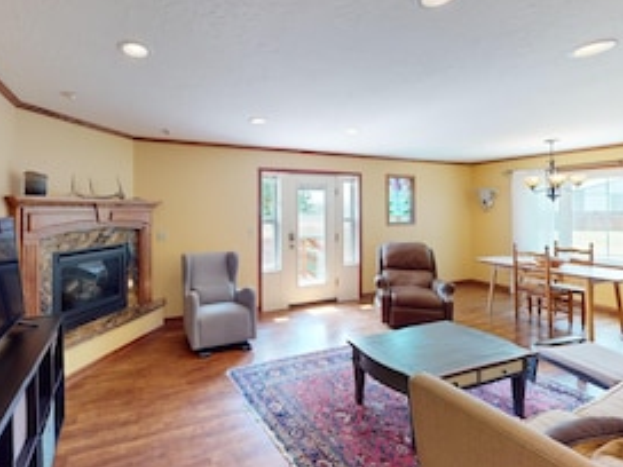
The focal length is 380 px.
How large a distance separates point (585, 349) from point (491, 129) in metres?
1.97

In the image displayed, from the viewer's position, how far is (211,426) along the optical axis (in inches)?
90.6

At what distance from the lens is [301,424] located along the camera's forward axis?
2407 mm

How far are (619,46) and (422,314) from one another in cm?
244

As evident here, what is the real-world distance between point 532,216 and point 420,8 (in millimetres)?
5004

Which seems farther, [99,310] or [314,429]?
[99,310]

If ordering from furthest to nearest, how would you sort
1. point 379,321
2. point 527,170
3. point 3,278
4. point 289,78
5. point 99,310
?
1. point 527,170
2. point 379,321
3. point 99,310
4. point 289,78
5. point 3,278

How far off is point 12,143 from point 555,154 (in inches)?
242

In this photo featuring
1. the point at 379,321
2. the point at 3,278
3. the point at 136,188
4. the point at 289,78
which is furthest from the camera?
the point at 379,321

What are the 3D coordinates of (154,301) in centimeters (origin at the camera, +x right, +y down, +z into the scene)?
(-170, 66, 365)

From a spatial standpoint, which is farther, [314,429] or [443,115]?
[443,115]

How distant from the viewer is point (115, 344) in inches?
124

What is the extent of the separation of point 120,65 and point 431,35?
156 centimetres

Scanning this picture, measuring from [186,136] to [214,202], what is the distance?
0.82m

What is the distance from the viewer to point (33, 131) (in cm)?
243

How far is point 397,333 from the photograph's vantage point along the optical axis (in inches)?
115

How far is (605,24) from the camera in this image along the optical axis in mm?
1853

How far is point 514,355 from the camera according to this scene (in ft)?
8.46

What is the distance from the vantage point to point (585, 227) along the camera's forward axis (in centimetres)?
560

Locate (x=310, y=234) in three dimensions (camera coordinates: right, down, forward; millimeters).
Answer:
(-191, -35, 4925)

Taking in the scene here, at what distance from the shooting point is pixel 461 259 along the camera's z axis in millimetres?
6545

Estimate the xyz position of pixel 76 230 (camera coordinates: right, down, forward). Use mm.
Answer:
(-1939, -43, 2699)

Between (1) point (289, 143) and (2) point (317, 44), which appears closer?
(2) point (317, 44)
